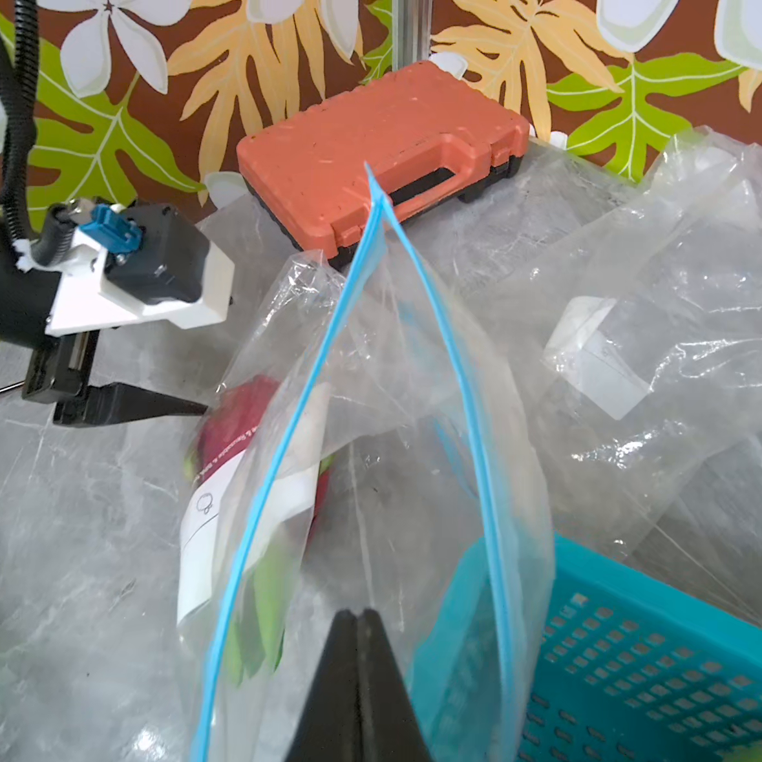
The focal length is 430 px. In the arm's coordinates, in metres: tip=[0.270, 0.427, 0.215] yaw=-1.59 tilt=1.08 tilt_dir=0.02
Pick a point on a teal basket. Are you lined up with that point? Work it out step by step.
Teal basket: pixel (667, 685)
Going straight down, the gripper lands at: (382, 685)
Error right in the picture ≈ 0.136 m
Error up in the picture ≈ -0.002 m
Picture right, in the arm's axes = (cos(yaw), sin(yaw)) = (cos(-1.59), sin(-1.59)) = (-0.019, -1.000)
Picture up, in the arm's axes = (-sin(yaw), cos(yaw)) = (1.000, -0.019)
Move = error right × picture right + error up × picture up = 0.136 × (-0.019, -1.000) + (-0.002) × (1.000, -0.019) = (-0.005, -0.136) m
Target = tip + move = (0.270, 0.427) + (-0.005, -0.136) = (0.265, 0.291) m
Length of the move = √((-0.005)² + (-0.136)²) = 0.136 m
Lined up (within 0.02 m)? 0.136 ≥ 0.02, so no
